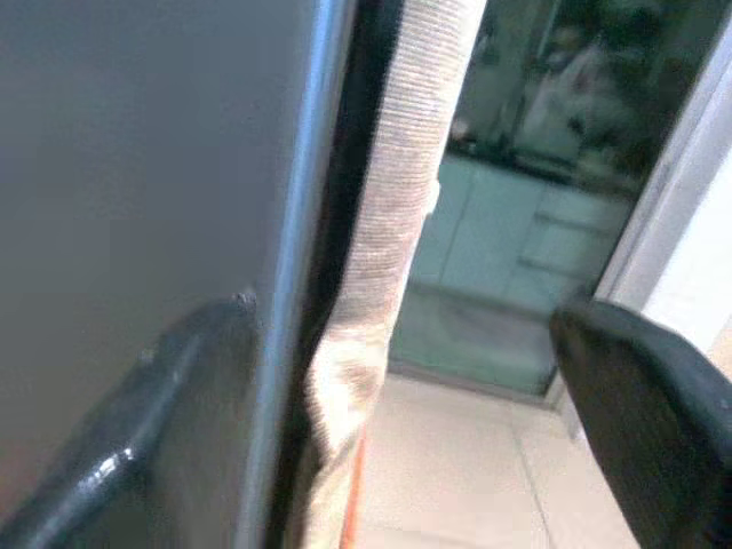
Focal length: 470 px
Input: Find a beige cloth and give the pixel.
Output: x=400, y=170
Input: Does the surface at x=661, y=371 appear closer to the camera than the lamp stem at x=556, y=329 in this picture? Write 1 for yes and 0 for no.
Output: I'd need a view that shows the lamp stem, and this one doesn't.
